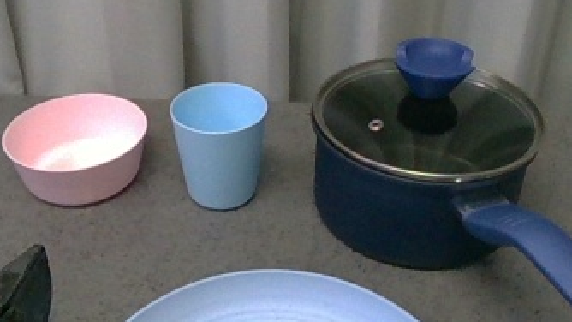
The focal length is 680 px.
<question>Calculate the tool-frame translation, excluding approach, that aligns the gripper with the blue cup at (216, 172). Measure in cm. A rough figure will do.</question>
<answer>4 left, 24 down</answer>
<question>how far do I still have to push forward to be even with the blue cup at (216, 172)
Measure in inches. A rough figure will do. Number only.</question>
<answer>14</answer>
